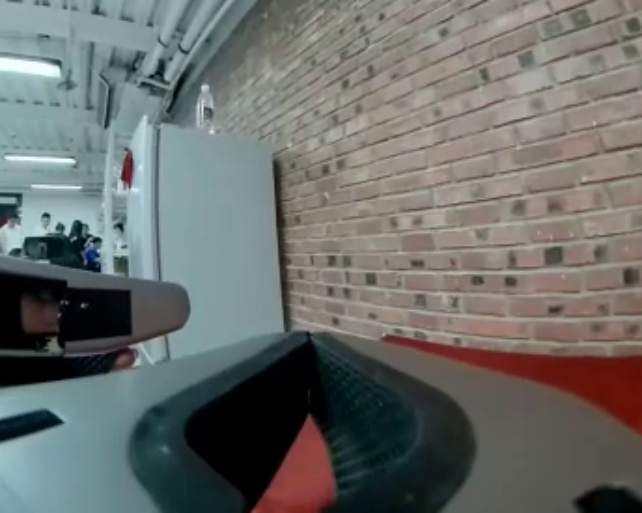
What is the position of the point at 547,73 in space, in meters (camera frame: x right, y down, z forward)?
(0.543, -0.395, 0.473)

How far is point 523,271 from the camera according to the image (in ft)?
2.010

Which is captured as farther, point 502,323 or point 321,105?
point 321,105

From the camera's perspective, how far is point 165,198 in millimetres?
871

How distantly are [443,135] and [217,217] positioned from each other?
0.816 metres

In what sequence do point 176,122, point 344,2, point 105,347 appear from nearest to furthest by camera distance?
1. point 105,347
2. point 344,2
3. point 176,122

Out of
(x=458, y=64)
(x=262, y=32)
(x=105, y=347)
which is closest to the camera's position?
(x=105, y=347)

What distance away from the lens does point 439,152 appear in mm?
716

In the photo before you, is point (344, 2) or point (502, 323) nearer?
point (502, 323)

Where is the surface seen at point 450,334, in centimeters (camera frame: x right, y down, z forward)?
(36.2, 22.8, 77.0)

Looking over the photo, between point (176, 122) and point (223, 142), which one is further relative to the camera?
point (176, 122)

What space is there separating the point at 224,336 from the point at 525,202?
1.058 metres

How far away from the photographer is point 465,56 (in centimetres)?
59.8

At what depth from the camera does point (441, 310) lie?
0.784 metres

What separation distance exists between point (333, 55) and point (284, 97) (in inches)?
13.22

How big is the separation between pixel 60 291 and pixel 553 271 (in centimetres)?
78.7

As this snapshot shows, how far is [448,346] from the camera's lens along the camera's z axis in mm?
763

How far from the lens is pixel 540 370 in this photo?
528mm

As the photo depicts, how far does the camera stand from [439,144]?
0.710 m

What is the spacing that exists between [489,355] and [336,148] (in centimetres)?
81.1

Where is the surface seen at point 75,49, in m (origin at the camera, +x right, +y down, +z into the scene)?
(-2.252, -1.780, 1.583)

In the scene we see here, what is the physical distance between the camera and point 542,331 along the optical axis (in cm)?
59.4

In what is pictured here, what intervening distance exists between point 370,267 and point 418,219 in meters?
0.240
